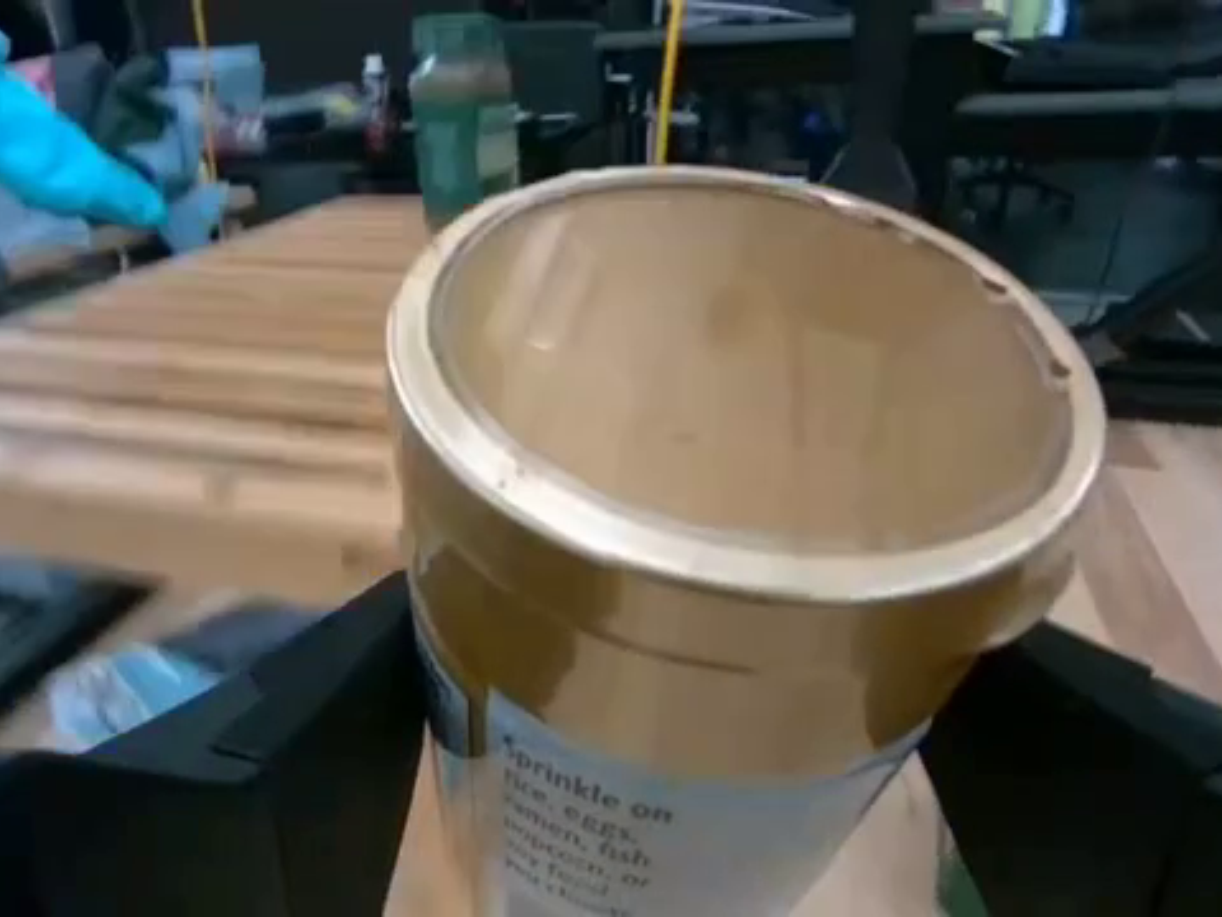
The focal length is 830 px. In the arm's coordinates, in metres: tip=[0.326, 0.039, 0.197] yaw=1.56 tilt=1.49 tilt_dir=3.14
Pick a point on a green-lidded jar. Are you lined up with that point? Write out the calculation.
Green-lidded jar: at (459, 77)
Going straight down, the gripper lands at: (645, 807)
Gap right in the image ≈ -0.069 m
Gap up in the image ≈ 0.381 m
Image right, in the arm's axes = (cos(yaw), sin(yaw)) = (cos(1.56), sin(1.56)) = (0.011, 1.000)
Image up, in the arm's axes = (-sin(yaw), cos(yaw)) = (-1.000, 0.011)
Move = gap right × image right + gap up × image up = -0.069 × (0.011, 1.000) + 0.381 × (-1.000, 0.011) = (-0.382, -0.065) m
Goal = tip + move = (0.326, 0.039) + (-0.382, -0.065) = (-0.056, -0.026) m
Length of the move = √((-0.382)² + (-0.065)²) = 0.387 m
Lined up (within 0.02 m)? 0.387 ≥ 0.02, so no
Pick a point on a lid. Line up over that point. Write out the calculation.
Lid: at (737, 380)
Going straight down, the gripper lands at: (645, 807)
Gap right in the image ≈ 0.012 m
Gap up in the image ≈ 0.008 m
Image right, in the arm's axes = (cos(yaw), sin(yaw)) = (cos(1.56), sin(1.56)) = (0.011, 1.000)
Image up, in the arm's axes = (-sin(yaw), cos(yaw)) = (-1.000, 0.011)
Move = gap right × image right + gap up × image up = 0.012 × (0.011, 1.000) + 0.008 × (-1.000, 0.011) = (-0.008, 0.012) m
Goal = tip + move = (0.326, 0.039) + (-0.008, 0.012) = (0.318, 0.051) m
Length of the move = √((-0.008)² + 0.012²) = 0.014 m
Lined up before the move (within 0.02 m)? 0.014 < 0.02, so yes
